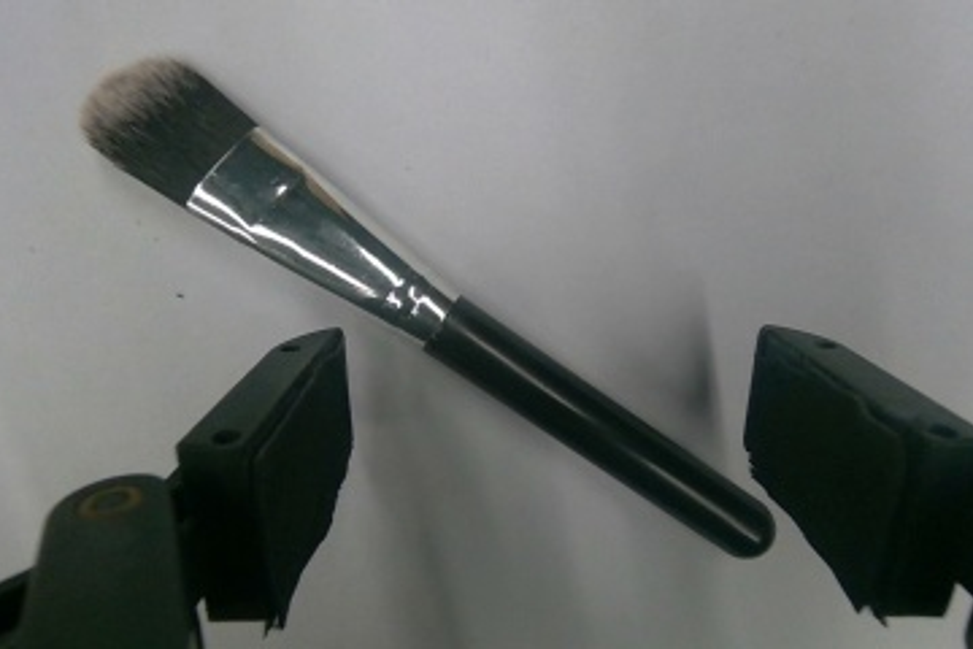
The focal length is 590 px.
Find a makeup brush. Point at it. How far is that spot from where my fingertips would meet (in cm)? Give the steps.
Where the fingertips would meet: pixel (542, 369), depth ≈ 11.2 cm
Makeup brush: pixel (168, 128), depth ≈ 9.6 cm
Forward = object depth - fingertip depth = 9.6 - 11.2 = -1.6 cm
Right of the fingertips ≈ -6.3 cm
Down from the fingertips ≈ -4.1 cm
Total distance = sqrt(forward^2 + right^2 + down^2) = sqrt((-1.6)^2 + (-6.3)^2 + (-4.1)^2) = 7.7 cm
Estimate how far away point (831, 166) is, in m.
0.106
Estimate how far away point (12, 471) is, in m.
0.112
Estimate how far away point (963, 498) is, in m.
0.063
